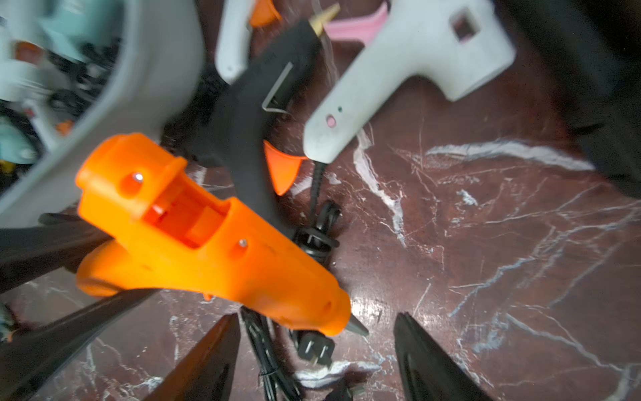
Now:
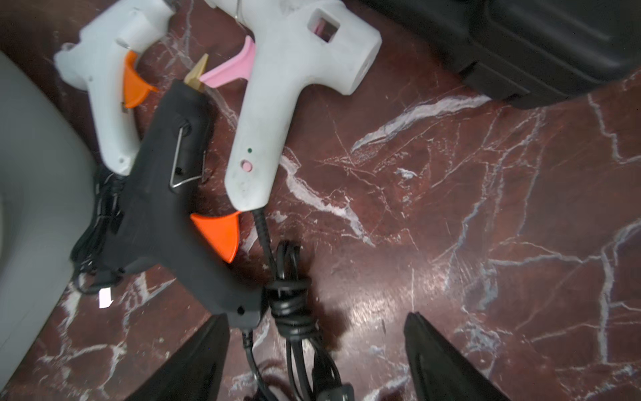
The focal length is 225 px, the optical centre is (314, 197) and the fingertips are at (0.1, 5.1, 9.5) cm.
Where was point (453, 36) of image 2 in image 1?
[591, 90]
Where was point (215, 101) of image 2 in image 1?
[324, 52]
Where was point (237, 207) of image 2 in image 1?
[306, 152]
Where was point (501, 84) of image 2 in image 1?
[615, 160]
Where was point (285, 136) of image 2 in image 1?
[375, 111]
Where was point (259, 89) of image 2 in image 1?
[372, 58]
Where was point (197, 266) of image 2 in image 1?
[254, 184]
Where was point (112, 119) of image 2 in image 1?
[236, 29]
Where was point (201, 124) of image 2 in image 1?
[308, 67]
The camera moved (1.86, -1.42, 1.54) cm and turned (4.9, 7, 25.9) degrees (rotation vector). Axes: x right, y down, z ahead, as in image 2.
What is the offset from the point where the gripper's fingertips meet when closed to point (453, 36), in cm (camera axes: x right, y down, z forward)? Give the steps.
Match in image 1: (591, 90)
Lens distortion: small, but non-square pixels can throw off triangulation
Depth by eye ≈ 12.6 cm
Right of the camera ≈ 7.8 cm
Down from the camera ≈ -8.4 cm
Offset = (right, down, depth) − fingertips = (7.8, -8.4, 12.6) − (0.1, 5.1, 9.5) = (7.7, -13.5, 3.1) cm
Would the fingertips close on that exact spot? no
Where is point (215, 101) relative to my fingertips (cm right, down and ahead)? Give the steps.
Match in image 1: (324, 52)
Lens distortion: small, but non-square pixels can throw off triangulation
Depth by eye ≈ 18.7 cm
Right of the camera ≈ -8.3 cm
Down from the camera ≈ -7.4 cm
Offset = (right, down, depth) − fingertips = (-8.3, -7.4, 18.7) − (0.1, 5.1, 9.5) = (-8.4, -12.5, 9.2) cm
Would the fingertips close on that exact spot? no
